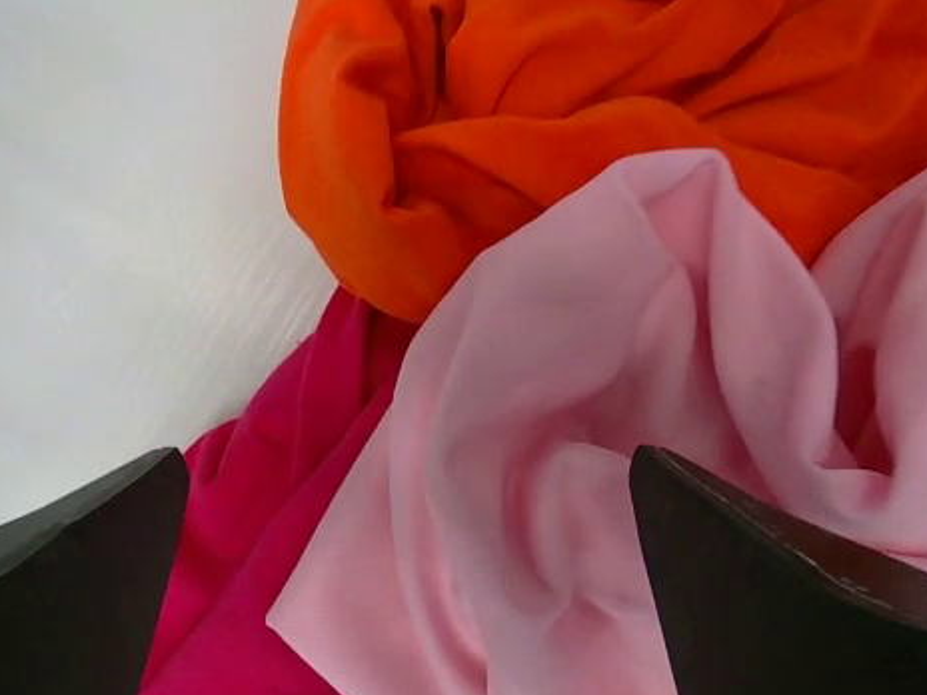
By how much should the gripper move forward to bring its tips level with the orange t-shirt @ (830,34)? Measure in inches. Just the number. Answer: 6.0
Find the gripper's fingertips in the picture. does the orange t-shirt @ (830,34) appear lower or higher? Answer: higher
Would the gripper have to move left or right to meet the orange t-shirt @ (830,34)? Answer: right
